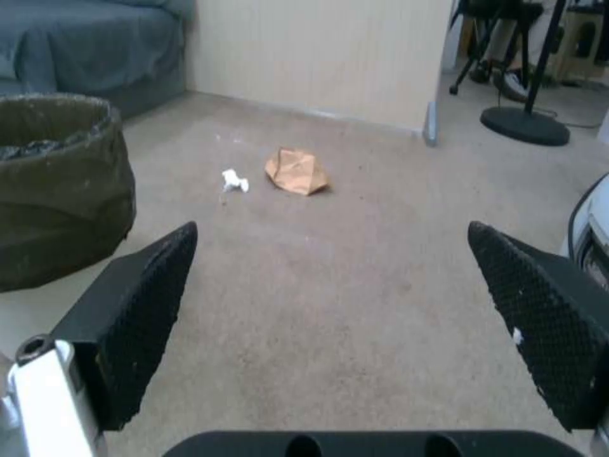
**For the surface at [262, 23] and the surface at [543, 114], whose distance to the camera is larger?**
the surface at [543, 114]

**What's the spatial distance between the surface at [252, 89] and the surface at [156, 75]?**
about 45 centimetres

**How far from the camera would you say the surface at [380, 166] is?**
about 105 centimetres

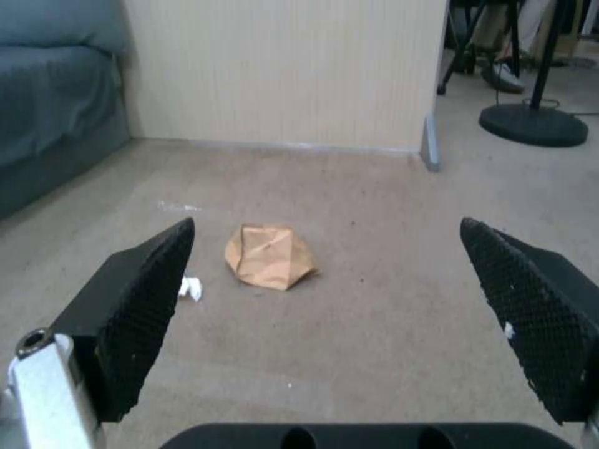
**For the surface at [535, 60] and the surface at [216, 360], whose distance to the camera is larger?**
the surface at [535, 60]

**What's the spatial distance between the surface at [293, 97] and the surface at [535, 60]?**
about 230 centimetres

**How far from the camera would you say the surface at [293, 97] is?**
about 115 centimetres

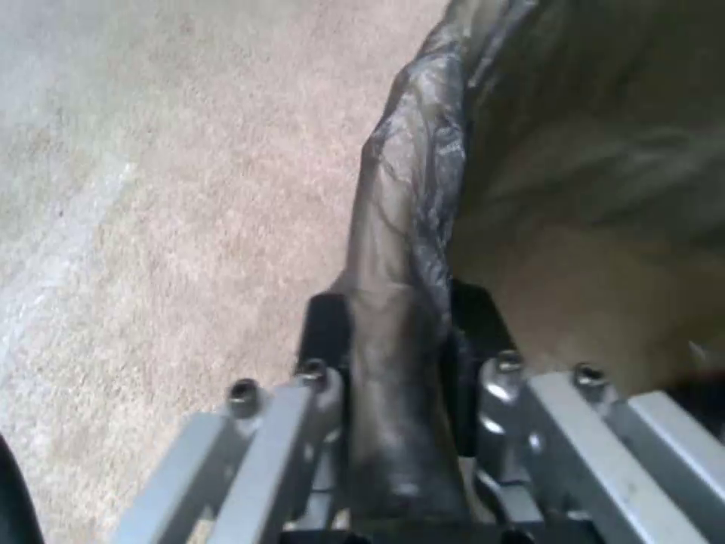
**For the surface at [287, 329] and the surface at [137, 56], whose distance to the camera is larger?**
the surface at [137, 56]

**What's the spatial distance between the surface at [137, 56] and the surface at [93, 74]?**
about 6 centimetres

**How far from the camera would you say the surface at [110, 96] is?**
about 49 centimetres

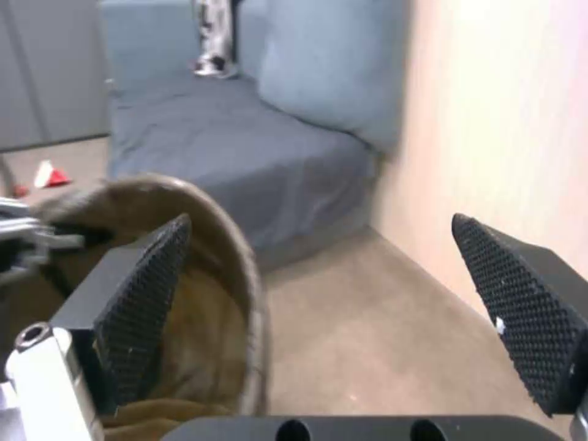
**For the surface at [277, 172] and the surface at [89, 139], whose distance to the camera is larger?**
the surface at [89, 139]

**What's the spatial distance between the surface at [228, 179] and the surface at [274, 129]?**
about 29 centimetres

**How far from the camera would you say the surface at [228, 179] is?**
about 77 centimetres

